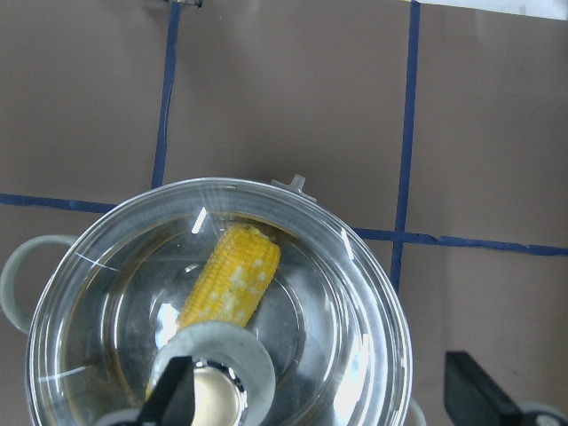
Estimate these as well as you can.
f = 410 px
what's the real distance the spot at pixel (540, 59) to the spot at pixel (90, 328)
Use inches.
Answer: 19.0 inches
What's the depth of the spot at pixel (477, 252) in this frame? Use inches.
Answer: 16.2 inches
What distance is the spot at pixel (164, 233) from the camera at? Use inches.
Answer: 12.2 inches
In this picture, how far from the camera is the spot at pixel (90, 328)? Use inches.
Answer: 11.9 inches
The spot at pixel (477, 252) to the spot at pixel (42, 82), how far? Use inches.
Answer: 18.1 inches
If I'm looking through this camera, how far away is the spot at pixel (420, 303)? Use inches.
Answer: 16.0 inches
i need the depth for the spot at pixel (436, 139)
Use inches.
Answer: 16.2 inches
